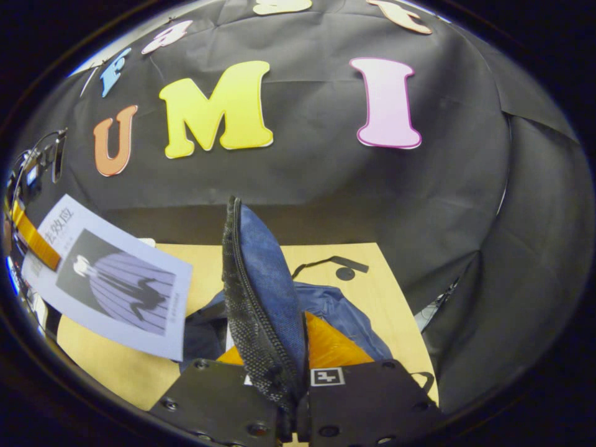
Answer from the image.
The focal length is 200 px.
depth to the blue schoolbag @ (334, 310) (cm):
37.5
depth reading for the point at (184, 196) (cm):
58.8
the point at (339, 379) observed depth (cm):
5.5
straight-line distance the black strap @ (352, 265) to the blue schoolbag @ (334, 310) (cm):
25.2
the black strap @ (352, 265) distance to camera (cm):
60.2
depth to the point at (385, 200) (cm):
58.3
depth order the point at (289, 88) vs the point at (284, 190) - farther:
point at (284, 190)
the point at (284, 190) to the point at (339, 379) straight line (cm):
54.8
